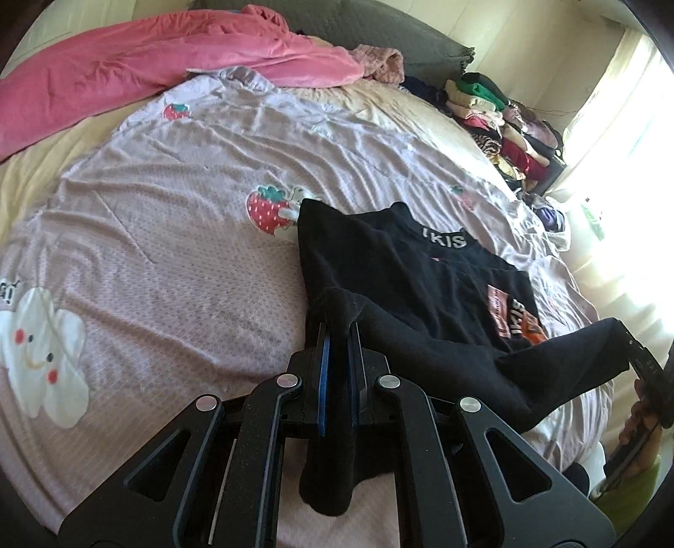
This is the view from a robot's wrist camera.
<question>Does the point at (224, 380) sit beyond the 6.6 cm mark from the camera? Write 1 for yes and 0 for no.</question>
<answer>1</answer>
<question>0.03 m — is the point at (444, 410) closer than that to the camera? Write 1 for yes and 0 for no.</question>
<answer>0</answer>
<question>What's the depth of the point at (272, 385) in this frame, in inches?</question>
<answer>It's 2.9 in away.</answer>
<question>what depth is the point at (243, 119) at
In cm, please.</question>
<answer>The depth is 35.4 cm.</answer>
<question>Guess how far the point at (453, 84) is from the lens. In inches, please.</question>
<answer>I'd say 56.4 in.</answer>
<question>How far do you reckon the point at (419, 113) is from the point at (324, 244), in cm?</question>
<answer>I get 112.5 cm.</answer>
